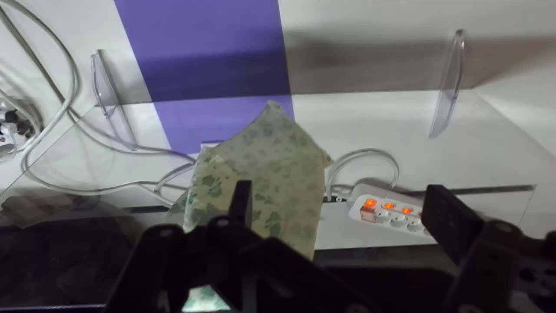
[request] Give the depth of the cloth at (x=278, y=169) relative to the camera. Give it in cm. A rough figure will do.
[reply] about 38 centimetres
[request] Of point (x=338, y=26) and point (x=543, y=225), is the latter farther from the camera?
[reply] yes
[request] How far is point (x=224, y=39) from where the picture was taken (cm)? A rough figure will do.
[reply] about 54 centimetres
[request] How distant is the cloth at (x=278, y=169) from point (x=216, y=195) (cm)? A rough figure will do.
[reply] about 9 centimetres
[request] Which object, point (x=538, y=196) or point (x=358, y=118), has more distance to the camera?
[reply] point (x=538, y=196)
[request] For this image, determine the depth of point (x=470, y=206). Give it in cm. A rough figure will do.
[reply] about 75 centimetres
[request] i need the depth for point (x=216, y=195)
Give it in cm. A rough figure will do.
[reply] about 31 centimetres
